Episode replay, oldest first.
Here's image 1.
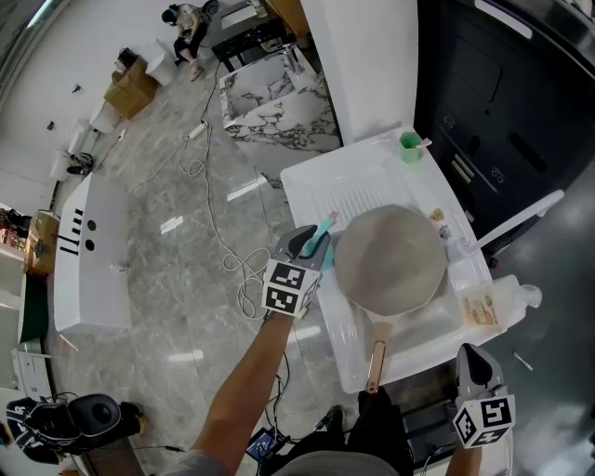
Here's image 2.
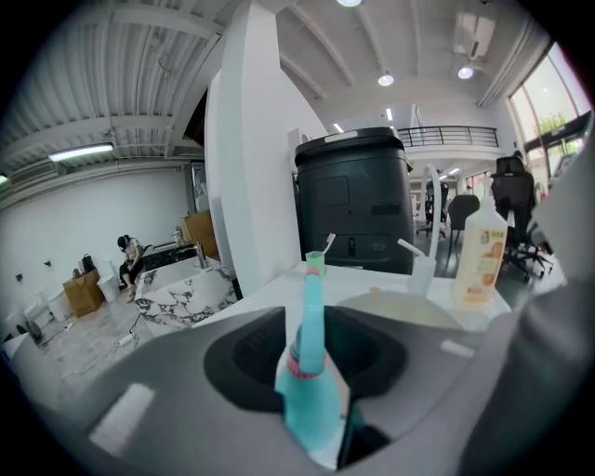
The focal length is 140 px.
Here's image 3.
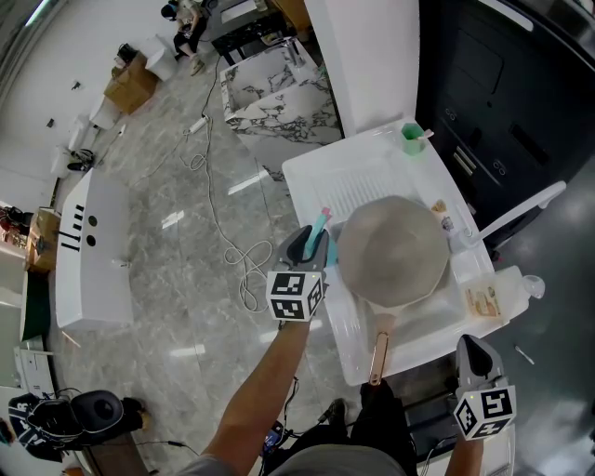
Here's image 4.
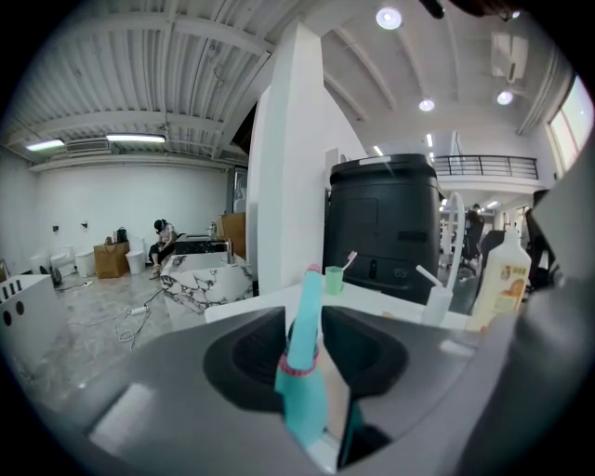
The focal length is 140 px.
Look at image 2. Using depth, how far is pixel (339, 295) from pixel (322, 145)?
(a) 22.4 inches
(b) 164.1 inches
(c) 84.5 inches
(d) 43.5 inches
a
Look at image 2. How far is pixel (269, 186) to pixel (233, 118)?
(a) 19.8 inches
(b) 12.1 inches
b
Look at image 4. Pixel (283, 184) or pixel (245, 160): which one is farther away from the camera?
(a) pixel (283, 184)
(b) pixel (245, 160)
b
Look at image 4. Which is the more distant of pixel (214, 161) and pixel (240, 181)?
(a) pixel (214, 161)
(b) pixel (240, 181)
a
